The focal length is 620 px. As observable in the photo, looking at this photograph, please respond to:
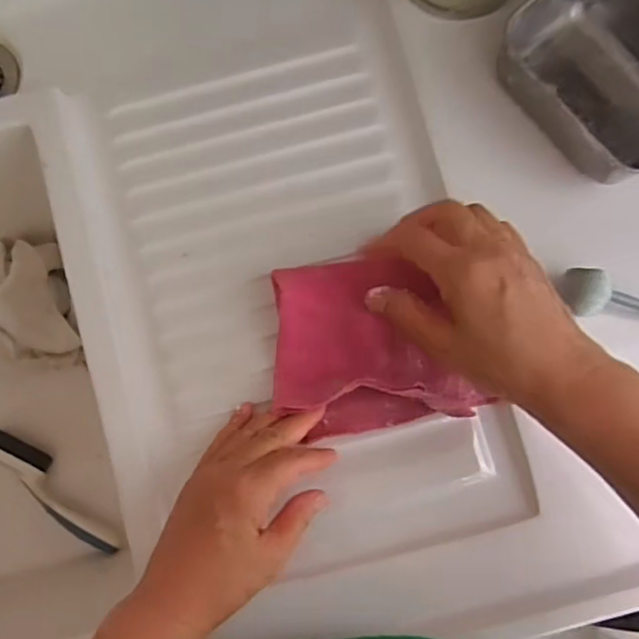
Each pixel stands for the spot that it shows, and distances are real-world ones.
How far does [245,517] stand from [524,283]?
205 millimetres

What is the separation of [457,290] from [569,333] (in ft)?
0.210

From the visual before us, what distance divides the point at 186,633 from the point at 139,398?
0.542ft

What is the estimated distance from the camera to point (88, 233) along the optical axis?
43.0 cm

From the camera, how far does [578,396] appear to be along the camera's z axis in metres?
0.340

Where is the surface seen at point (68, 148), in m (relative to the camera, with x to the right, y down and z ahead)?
(-0.182, -0.120, 0.445)

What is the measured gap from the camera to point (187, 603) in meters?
0.317

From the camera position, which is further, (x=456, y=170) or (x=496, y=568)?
(x=456, y=170)

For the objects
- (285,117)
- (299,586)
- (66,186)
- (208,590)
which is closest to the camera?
(208,590)

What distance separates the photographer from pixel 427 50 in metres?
0.499

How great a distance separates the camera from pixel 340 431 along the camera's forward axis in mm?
418

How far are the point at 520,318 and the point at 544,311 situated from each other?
0.057ft

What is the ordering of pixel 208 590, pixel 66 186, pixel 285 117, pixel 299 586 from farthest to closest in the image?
1. pixel 285 117
2. pixel 66 186
3. pixel 299 586
4. pixel 208 590

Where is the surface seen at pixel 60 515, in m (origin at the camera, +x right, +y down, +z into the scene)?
(-0.257, 0.194, 0.570)

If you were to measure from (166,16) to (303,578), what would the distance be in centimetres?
43.9

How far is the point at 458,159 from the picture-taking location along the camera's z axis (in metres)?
0.511

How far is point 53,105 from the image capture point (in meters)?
0.451

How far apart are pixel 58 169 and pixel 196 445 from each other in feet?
0.717

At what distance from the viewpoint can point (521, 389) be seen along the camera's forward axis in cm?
35.5

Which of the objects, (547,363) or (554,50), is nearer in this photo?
(547,363)

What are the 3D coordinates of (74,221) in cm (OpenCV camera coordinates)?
(-17.4, -6.6, 43.0)

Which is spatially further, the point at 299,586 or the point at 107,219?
the point at 107,219

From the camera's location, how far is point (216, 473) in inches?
14.47
